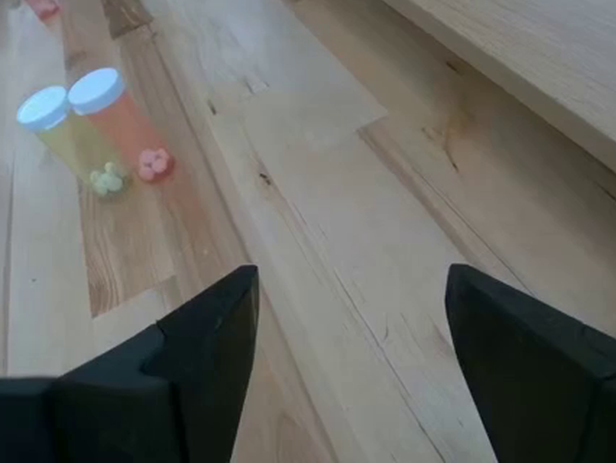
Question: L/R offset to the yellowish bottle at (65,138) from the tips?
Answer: Left by 13.7 cm.

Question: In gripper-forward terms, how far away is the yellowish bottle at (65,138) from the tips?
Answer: Approximately 13.8 cm.

